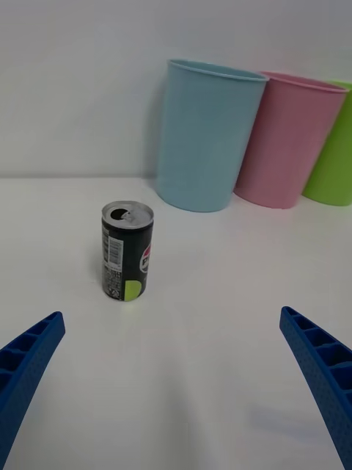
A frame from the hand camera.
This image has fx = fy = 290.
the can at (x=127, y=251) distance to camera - 29 centimetres
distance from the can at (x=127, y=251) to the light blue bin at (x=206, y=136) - 25 centimetres
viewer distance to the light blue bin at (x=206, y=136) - 44 centimetres
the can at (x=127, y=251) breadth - 5 centimetres
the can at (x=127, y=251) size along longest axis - 11 centimetres
